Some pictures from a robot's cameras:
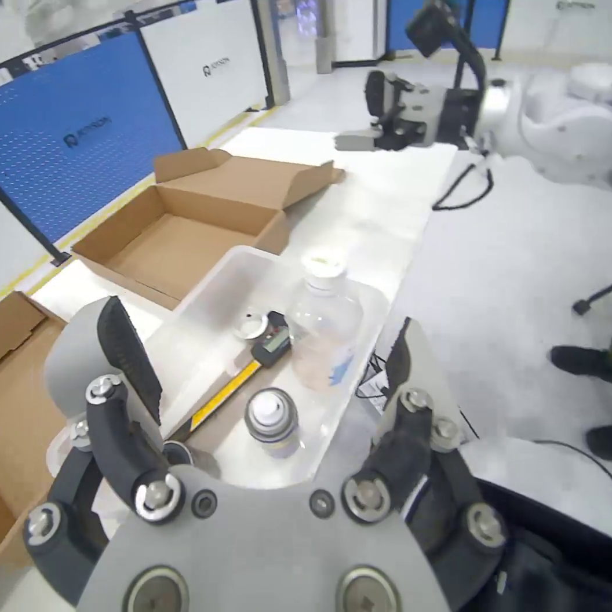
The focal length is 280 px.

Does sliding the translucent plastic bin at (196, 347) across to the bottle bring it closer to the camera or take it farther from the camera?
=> closer
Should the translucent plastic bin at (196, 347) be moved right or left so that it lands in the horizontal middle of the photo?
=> right
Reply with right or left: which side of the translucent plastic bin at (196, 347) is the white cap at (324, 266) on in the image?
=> right
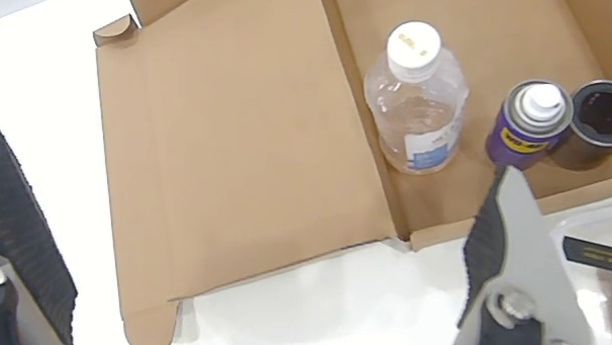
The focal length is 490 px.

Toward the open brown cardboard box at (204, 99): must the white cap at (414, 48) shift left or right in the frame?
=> left
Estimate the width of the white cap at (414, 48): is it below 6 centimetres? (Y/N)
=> Y
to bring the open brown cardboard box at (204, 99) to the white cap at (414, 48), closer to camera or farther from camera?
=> closer
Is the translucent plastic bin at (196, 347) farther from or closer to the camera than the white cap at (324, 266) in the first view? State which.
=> farther
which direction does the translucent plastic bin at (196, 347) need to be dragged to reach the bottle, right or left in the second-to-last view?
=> right
